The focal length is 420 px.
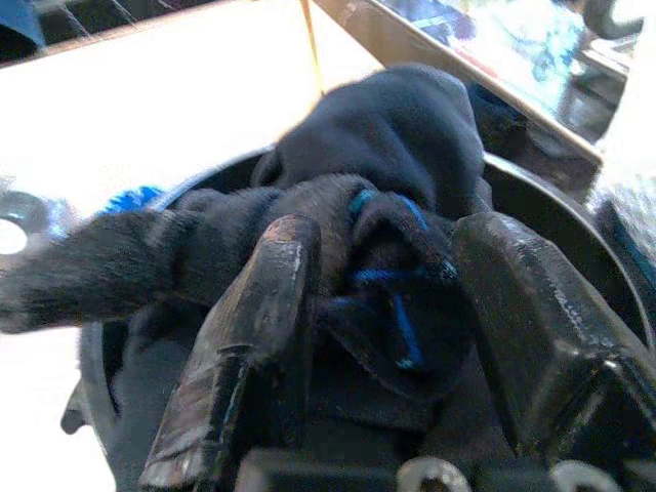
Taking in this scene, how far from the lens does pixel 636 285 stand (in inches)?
8.78

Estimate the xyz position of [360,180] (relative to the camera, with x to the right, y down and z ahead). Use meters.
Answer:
(0.010, -0.019, 0.132)

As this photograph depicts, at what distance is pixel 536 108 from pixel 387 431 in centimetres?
41.2

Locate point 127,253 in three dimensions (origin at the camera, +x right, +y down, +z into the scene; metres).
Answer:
(-0.059, 0.004, 0.122)

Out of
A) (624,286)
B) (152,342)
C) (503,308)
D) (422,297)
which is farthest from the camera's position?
(624,286)

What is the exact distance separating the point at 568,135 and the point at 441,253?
0.375 meters

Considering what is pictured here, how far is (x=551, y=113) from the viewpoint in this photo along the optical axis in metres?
0.423

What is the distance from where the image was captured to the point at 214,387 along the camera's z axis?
0.182ft

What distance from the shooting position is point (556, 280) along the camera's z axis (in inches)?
2.57

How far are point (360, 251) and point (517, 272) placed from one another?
0.050m

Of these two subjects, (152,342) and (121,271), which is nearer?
(121,271)

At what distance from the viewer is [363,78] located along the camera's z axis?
0.185 m

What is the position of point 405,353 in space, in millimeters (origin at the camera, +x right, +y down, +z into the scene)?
(21, 30, 111)

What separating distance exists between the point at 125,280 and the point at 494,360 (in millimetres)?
100

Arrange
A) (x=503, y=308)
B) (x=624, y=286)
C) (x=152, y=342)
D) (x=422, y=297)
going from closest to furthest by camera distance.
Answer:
(x=503, y=308)
(x=422, y=297)
(x=152, y=342)
(x=624, y=286)

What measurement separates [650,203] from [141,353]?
0.246 m

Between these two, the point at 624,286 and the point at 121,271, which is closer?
the point at 121,271

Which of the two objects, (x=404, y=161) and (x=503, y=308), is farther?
(x=404, y=161)

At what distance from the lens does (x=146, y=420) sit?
0.463 feet

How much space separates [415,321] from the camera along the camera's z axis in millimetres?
109

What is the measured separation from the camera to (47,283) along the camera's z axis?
0.354 feet

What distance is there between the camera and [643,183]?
0.207m
